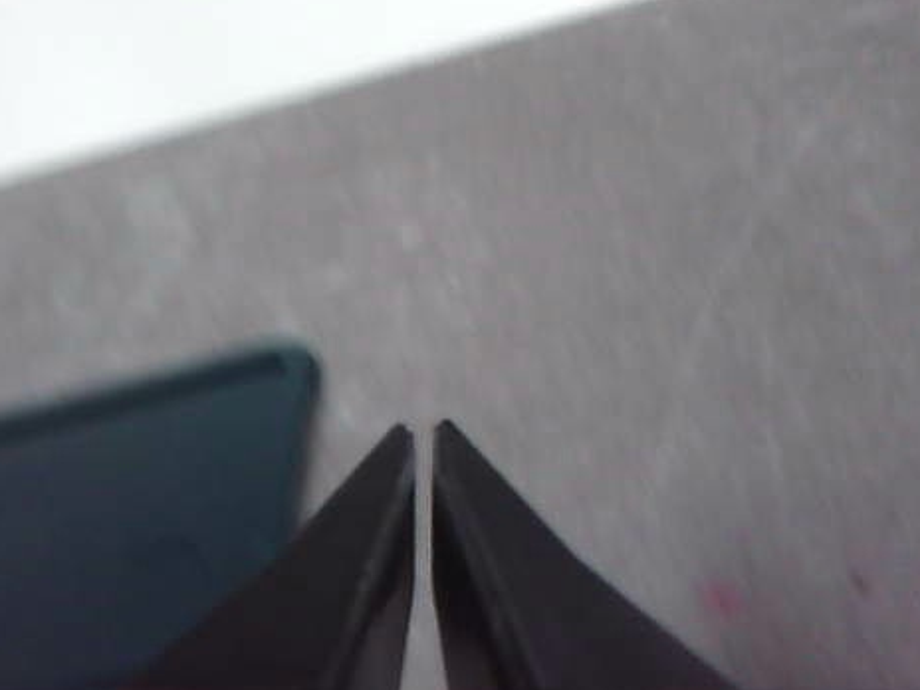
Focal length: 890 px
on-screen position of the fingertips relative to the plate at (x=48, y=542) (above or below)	above
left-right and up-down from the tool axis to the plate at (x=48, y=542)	left by 144 millimetres / down by 164 millimetres
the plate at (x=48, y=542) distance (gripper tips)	282 millimetres
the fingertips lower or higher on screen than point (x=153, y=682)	higher
